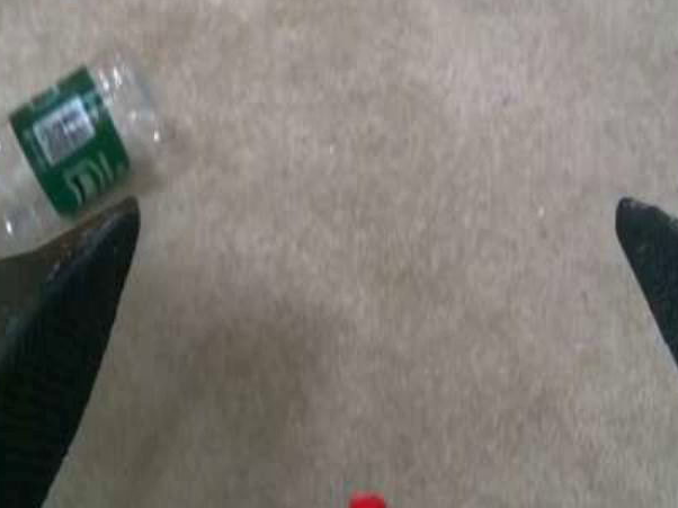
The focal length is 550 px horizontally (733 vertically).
1. Let me know whether the spot at pixel [299, 400] is farther from the camera than 0.2 m. Reply YES or NO.
YES
2. Judge whether the spot at pixel [50, 380] lies more than 0.04 m away from the camera. Reply YES or NO.
YES
3. Quick check: how far is the spot at pixel [155, 483] from the spot at pixel [50, 380]?
0.198 m
